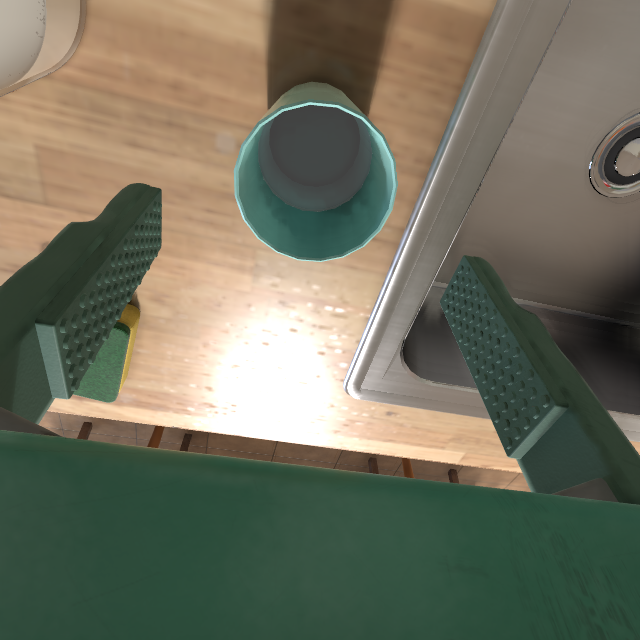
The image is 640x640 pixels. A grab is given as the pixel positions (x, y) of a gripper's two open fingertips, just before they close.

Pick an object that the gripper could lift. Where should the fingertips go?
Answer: [[227, 179], [397, 196]]

